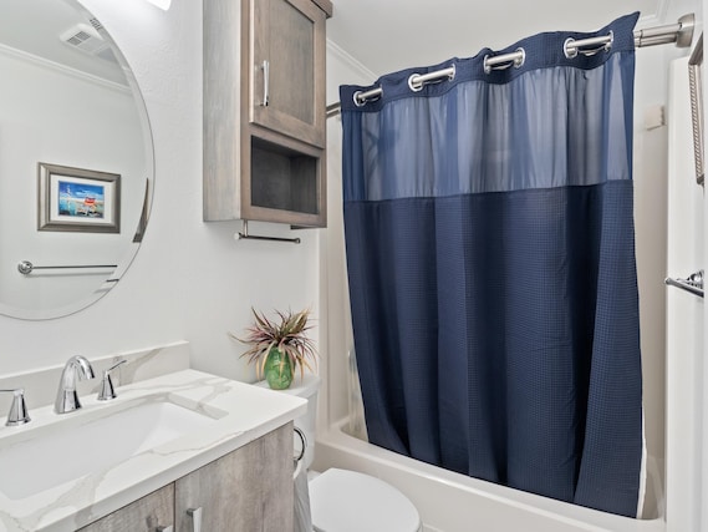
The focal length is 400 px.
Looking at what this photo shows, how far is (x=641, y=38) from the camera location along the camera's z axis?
1.36 metres

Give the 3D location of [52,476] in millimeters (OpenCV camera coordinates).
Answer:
(-642, 447, 821)

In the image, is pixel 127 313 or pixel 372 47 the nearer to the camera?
pixel 127 313

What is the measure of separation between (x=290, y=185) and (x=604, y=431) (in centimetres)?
150

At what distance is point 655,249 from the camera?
74.5 inches

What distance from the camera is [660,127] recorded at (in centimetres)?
184

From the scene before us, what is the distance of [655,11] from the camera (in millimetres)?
1804

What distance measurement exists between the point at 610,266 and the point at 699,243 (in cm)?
35

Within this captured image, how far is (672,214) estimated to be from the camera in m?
1.33

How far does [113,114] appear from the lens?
1113mm

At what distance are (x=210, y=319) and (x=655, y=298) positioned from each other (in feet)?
6.45

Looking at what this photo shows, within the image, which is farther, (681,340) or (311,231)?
(311,231)

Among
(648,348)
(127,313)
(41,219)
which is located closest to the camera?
(41,219)

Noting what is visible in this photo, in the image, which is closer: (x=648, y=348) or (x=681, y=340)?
(x=681, y=340)

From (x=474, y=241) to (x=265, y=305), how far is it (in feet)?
2.92

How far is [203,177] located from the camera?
53.6 inches

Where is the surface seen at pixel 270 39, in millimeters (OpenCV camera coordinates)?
(-295, -796, 1389)

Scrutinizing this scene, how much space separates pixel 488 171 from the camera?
1.61 m

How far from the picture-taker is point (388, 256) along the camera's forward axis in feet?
6.08

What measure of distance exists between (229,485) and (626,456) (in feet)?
4.40

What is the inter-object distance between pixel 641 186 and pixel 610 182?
70cm

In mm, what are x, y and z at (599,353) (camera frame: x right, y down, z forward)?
(834, 298, 1394)

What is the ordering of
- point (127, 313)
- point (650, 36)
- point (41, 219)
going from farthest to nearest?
point (650, 36) > point (127, 313) > point (41, 219)
